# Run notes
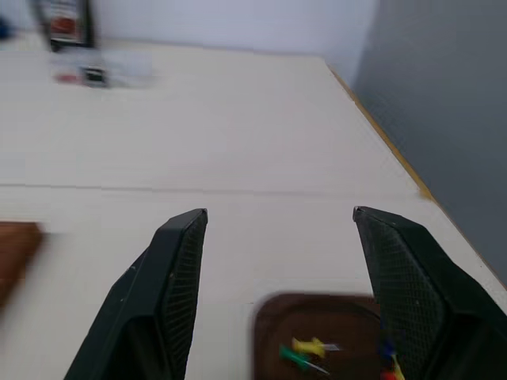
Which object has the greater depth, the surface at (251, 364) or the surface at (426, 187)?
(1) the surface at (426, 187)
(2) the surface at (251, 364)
(1)
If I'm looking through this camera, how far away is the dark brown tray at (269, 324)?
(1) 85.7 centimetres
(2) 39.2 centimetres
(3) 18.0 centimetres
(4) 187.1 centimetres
(3)
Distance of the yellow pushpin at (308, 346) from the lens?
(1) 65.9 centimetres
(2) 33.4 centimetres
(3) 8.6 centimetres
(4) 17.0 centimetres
(4)
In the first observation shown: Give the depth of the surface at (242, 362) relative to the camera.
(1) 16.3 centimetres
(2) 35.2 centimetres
(1)
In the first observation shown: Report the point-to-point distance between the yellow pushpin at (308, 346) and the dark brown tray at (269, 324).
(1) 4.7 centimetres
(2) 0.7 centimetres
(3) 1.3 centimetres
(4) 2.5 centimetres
(4)
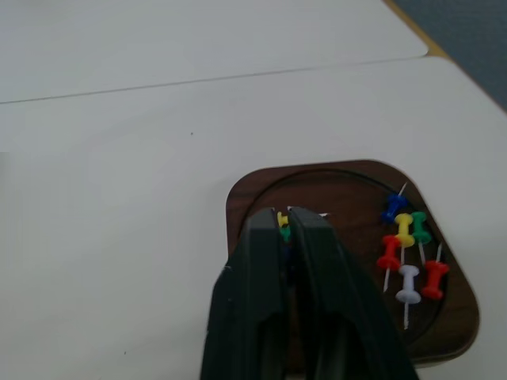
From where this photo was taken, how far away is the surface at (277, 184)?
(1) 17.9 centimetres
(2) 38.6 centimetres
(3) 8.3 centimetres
(1)
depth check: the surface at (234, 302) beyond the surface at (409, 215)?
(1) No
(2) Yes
(1)
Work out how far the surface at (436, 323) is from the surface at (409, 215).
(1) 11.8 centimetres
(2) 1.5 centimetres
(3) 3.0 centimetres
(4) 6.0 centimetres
(4)
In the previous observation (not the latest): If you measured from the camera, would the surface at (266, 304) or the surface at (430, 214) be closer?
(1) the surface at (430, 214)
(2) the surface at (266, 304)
(2)
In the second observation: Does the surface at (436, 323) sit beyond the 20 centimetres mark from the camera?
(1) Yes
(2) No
(2)
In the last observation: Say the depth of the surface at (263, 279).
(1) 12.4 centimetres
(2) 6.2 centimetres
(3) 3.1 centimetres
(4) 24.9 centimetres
(2)
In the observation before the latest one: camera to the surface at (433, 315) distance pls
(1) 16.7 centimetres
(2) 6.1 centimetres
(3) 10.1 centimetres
(2)
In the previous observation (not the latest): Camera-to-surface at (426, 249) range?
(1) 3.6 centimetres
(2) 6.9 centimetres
(2)
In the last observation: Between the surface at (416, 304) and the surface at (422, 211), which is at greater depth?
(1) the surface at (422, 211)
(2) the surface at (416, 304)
(1)
